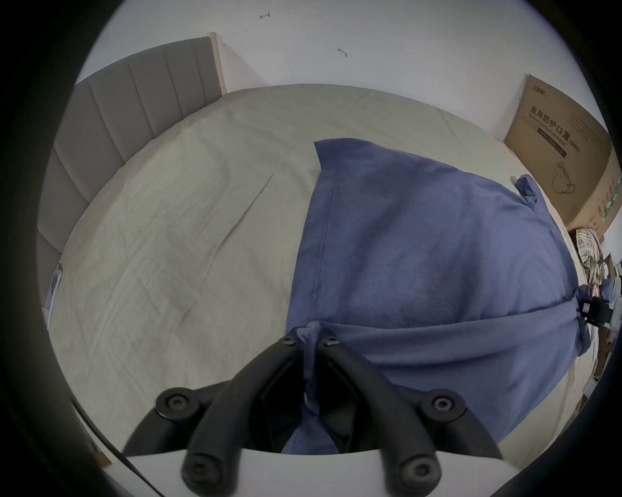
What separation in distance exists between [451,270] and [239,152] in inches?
12.08

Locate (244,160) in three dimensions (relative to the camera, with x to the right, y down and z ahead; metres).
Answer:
(-0.094, -0.124, 0.226)

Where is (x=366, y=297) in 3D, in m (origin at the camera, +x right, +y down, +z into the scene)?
(0.039, 0.035, 0.125)

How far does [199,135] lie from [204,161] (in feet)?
0.528

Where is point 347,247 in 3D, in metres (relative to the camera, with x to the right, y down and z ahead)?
(0.029, -0.002, 0.146)

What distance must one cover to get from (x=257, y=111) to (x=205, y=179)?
28.5 centimetres

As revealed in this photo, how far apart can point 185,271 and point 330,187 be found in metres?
0.164

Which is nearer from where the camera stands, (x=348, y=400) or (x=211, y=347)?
(x=348, y=400)

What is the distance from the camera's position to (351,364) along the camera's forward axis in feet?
0.221

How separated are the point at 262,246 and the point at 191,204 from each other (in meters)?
0.116

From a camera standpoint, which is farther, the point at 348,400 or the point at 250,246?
the point at 250,246

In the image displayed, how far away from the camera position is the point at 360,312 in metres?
0.120

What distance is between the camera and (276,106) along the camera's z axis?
374mm

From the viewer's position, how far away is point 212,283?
13.5 cm

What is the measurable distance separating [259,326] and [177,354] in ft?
0.249

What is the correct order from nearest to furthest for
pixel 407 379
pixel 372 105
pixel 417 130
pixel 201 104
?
pixel 407 379
pixel 417 130
pixel 372 105
pixel 201 104

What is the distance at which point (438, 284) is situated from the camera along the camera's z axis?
0.129 meters

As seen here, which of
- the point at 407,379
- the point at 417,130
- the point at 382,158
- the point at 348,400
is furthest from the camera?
the point at 417,130

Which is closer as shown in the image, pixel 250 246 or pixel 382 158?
pixel 250 246

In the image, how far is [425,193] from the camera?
6.91 inches

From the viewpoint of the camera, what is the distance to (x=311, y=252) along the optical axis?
0.146 metres

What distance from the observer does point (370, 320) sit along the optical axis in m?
0.117

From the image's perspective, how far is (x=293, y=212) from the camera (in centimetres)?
17.2
